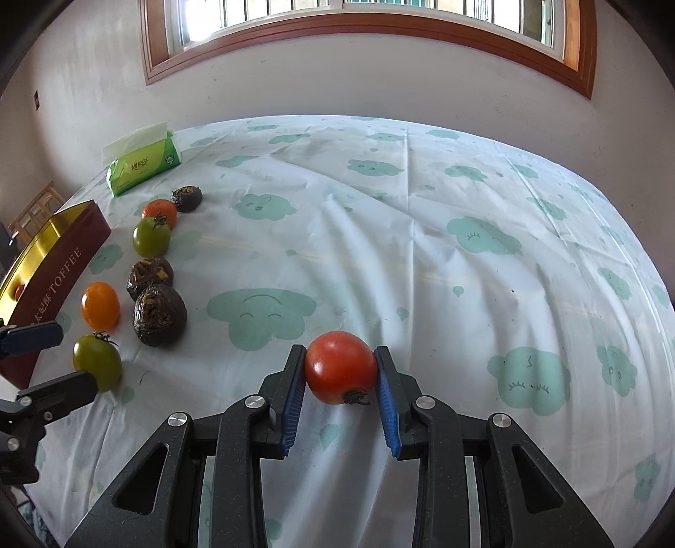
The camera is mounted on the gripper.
Give me the range from the camera to the red tomato seen at (341, 367). Round it. Answer: 4 inches
From where this photo was taken, how far away is point (331, 221)? Round it. Answer: 8 inches
whats closer to the camera point (266, 480) or point (405, 312) Answer: point (266, 480)
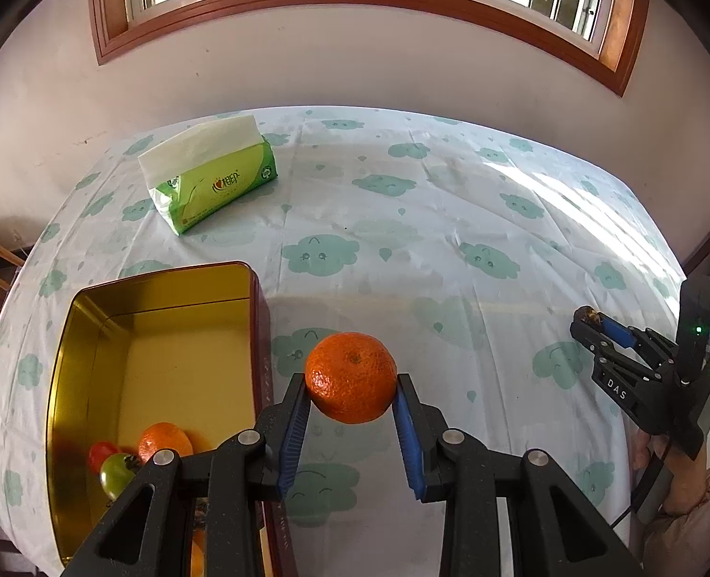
Give me the range from the camera to point (179, 374). Round it. Answer: 7 inches
From where this photo was taken, how far away is point (241, 438)? Round it. Answer: 3 inches
whats closer to the camera point (353, 123) or point (532, 433) Answer: point (532, 433)
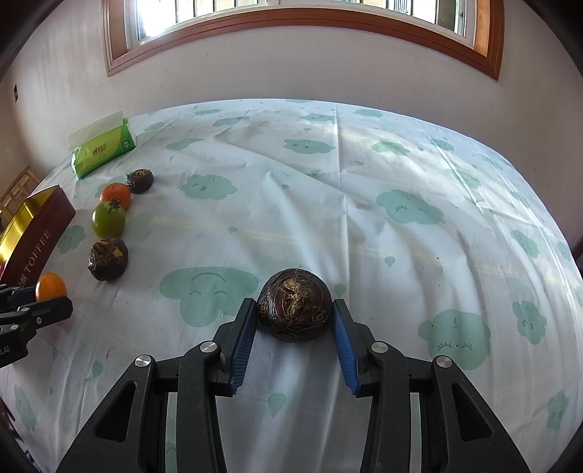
Give me the range from the camera to the table seen at (364, 218). Round it. Answer: 7 inches
From where this photo was taken, how far away is point (406, 178)? Round it. Answer: 9 inches
whats closer to the camera point (333, 58) or point (389, 162) Answer: point (389, 162)
